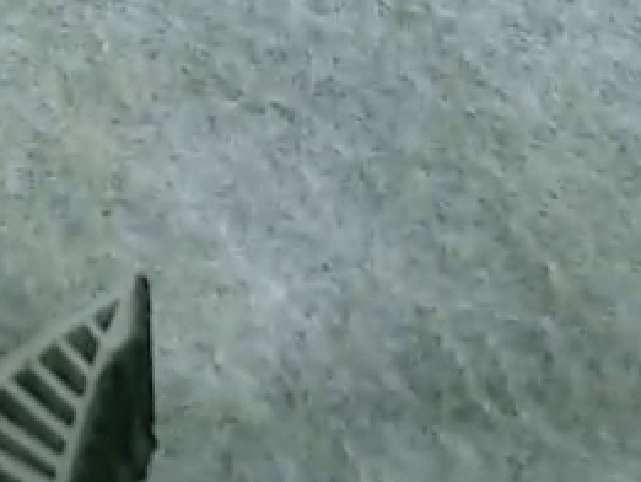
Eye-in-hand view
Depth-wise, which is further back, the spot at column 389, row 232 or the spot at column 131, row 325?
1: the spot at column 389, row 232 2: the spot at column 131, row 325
1
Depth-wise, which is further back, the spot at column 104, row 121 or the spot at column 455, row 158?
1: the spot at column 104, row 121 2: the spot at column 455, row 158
2
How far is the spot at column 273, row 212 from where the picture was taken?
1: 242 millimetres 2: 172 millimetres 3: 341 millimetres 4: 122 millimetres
1
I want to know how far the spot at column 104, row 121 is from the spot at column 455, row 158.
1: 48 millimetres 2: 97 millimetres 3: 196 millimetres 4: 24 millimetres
2
